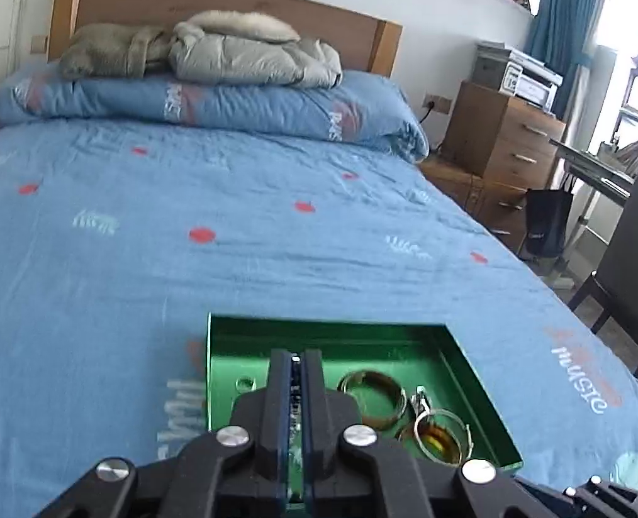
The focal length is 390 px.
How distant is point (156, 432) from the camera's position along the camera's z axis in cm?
29.1

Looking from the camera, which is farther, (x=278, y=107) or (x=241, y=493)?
(x=278, y=107)

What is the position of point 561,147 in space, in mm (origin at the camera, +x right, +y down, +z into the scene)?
(1081, -488, 1417)

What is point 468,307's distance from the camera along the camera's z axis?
60.1cm

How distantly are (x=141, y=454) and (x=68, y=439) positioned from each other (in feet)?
0.225

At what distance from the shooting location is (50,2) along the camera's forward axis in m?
1.096

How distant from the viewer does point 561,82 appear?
1617mm

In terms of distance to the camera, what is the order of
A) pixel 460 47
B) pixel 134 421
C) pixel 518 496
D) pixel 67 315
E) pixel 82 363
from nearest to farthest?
1. pixel 518 496
2. pixel 134 421
3. pixel 82 363
4. pixel 67 315
5. pixel 460 47

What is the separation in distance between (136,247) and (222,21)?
1014mm

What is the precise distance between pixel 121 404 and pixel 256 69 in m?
1.082

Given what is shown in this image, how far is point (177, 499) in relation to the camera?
56 mm

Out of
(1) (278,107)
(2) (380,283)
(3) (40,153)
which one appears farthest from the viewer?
(1) (278,107)

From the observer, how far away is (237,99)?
1123 mm

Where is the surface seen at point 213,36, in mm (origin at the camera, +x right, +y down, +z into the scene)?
(-334, -728, 1075)

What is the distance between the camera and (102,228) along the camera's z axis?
531 mm

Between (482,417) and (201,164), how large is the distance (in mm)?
770

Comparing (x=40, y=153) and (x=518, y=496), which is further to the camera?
(x=40, y=153)

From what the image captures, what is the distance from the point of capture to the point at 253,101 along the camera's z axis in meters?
1.142

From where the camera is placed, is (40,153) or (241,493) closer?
(241,493)

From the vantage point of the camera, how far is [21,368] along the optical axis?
0.954 ft

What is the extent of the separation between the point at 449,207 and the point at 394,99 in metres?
0.578

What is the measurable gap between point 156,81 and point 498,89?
1.529 meters

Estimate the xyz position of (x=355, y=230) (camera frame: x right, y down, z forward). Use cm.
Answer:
(6.9, -5.5, 73.7)
